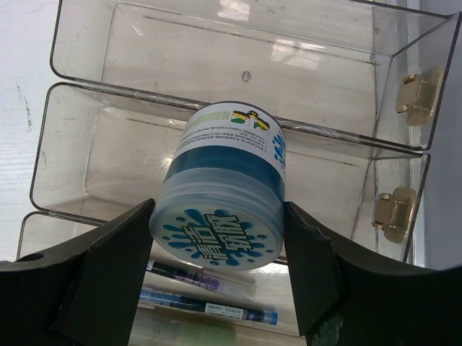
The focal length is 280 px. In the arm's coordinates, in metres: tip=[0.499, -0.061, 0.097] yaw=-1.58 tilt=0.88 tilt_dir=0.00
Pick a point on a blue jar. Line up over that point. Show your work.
Blue jar: pixel (227, 181)
Going straight down, the gripper lands at: (219, 208)
Gap right in the image ≈ 0.005 m
Gap up in the image ≈ 0.015 m
Image right, in the arm's axes = (cos(yaw), sin(yaw)) = (cos(-1.58), sin(-1.58)) = (-0.009, -1.000)
Image up, in the arm's axes = (-sin(yaw), cos(yaw)) = (1.000, -0.009)
Move = gap right × image right + gap up × image up = 0.005 × (-0.009, -1.000) + 0.015 × (1.000, -0.009) = (0.015, -0.005) m
Target = tip + move = (0.499, -0.061) + (0.015, -0.005) = (0.514, -0.066) m
Length of the move = √(0.015² + (-0.005)²) = 0.016 m
Lined up already (within 0.02 m)? 0.016 < 0.02, so yes
